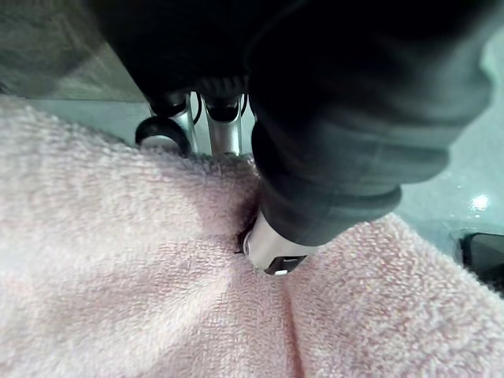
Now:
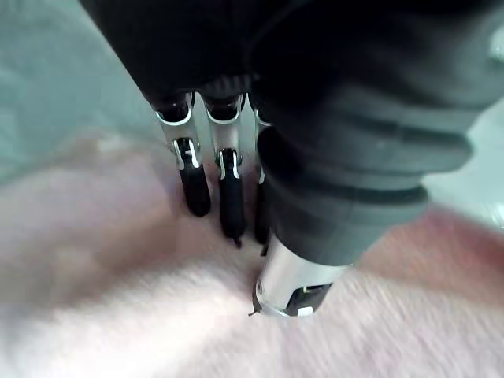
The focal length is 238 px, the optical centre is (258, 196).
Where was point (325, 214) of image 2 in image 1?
on the gripper
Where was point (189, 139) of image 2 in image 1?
moved
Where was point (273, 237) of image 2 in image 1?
on the gripper
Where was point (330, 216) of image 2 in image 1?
on the gripper
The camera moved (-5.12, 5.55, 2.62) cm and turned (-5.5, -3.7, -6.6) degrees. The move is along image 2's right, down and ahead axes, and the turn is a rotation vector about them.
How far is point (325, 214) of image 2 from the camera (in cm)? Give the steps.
Match in image 1: it moves with the camera, so can't triangulate
Depth by eye: about 7.5 cm
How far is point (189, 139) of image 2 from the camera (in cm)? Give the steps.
Match in image 1: it moved, so can't triangulate
Depth by eye: about 13.1 cm
